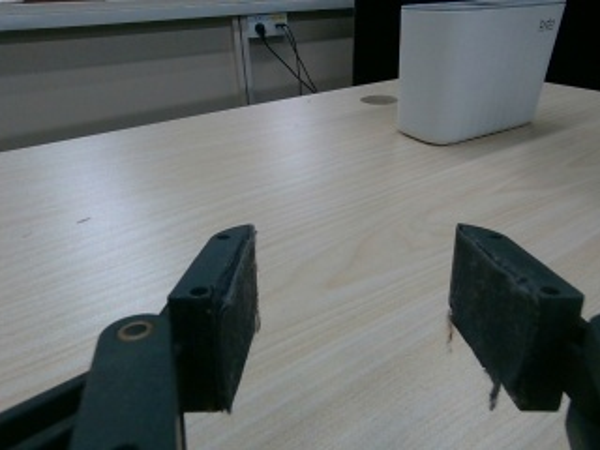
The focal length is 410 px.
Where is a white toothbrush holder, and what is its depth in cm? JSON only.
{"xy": [473, 70], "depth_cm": 33.5}
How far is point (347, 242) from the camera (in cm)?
23.7
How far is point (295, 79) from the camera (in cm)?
175.4
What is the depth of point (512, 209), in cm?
27.0
